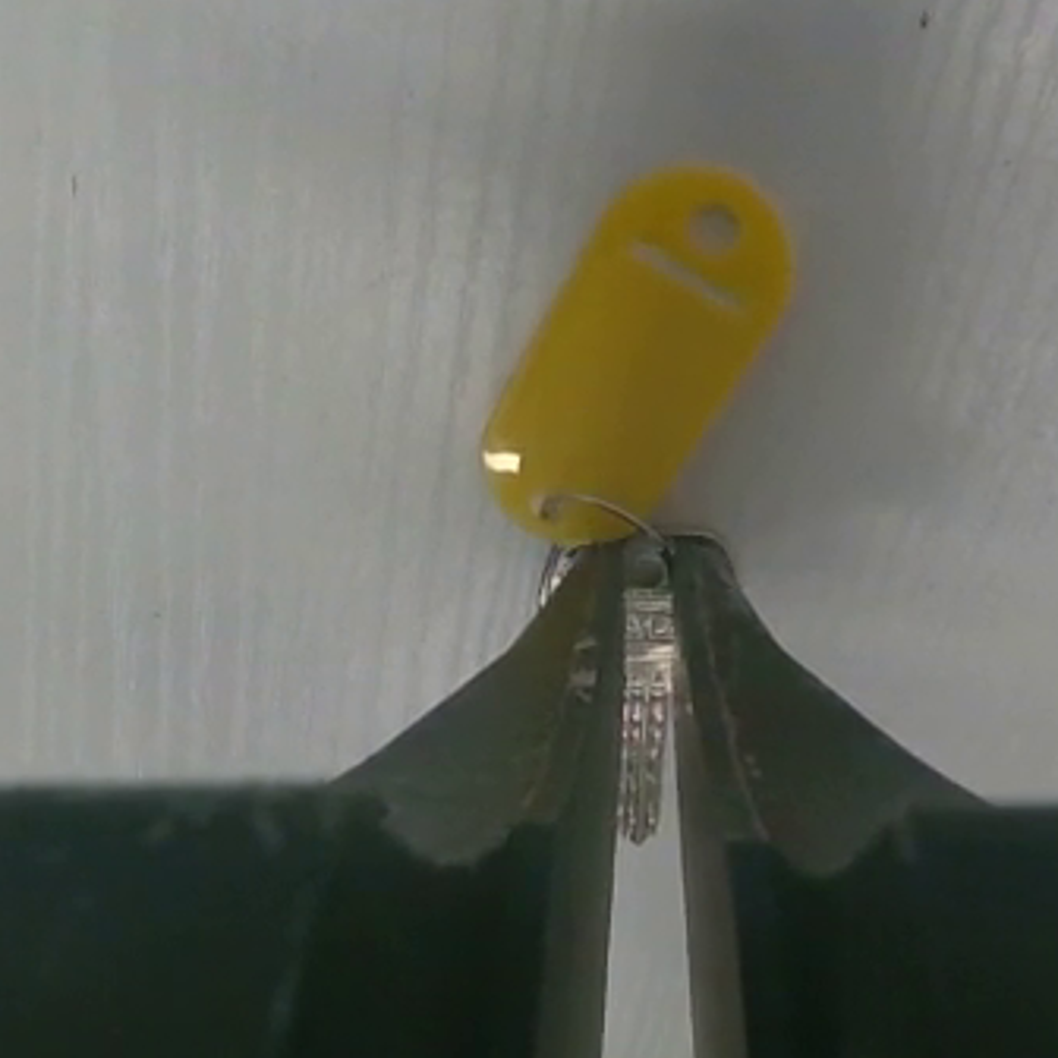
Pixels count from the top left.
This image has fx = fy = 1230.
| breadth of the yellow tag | 2.3 cm |
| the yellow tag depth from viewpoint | 13.9 cm |
